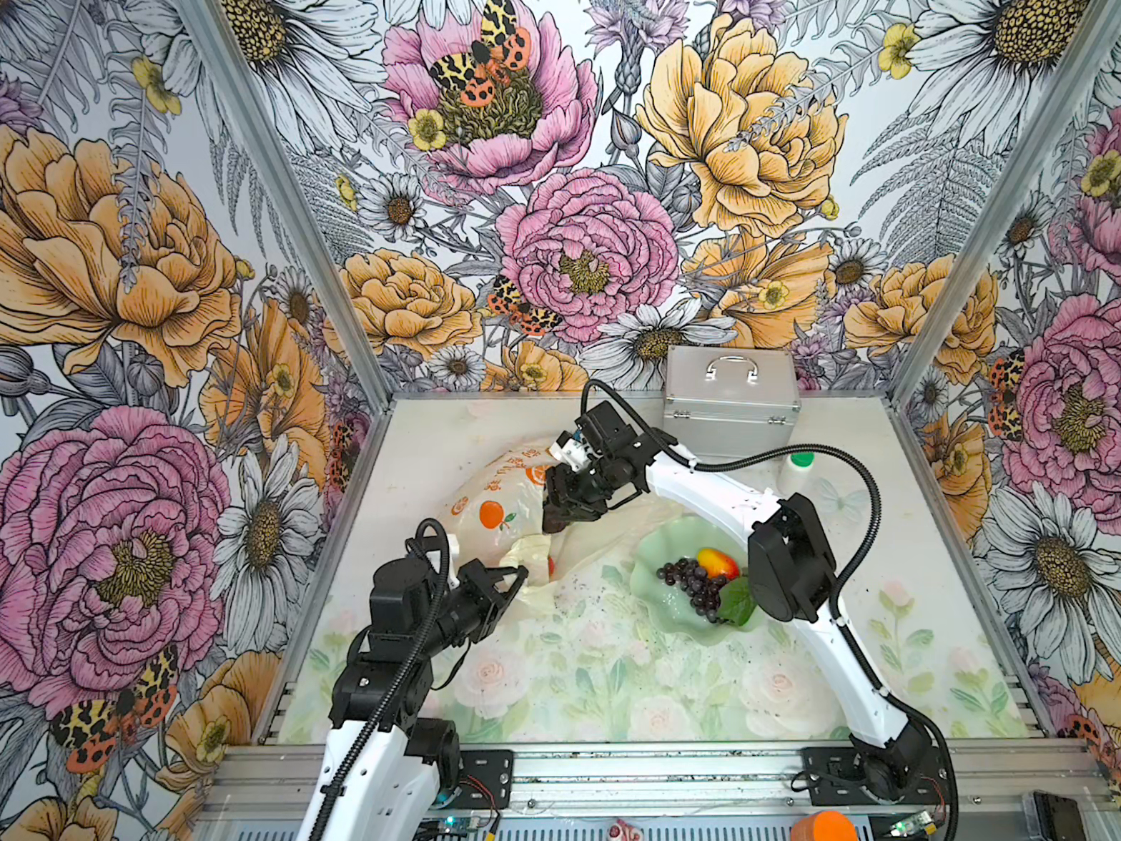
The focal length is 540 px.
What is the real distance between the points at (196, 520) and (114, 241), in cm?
35.0
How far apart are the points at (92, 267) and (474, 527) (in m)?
0.529
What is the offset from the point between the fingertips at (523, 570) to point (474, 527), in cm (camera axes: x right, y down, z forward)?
-8.5, -5.2, 5.7
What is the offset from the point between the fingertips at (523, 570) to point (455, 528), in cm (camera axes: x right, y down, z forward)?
-11.3, -5.0, 5.5
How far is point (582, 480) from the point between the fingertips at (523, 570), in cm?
16.3
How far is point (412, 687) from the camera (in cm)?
55.7
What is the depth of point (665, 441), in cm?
74.3
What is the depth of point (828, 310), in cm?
112.2
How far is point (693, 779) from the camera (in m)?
0.765
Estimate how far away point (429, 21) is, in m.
0.760
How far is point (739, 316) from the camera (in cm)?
113.7
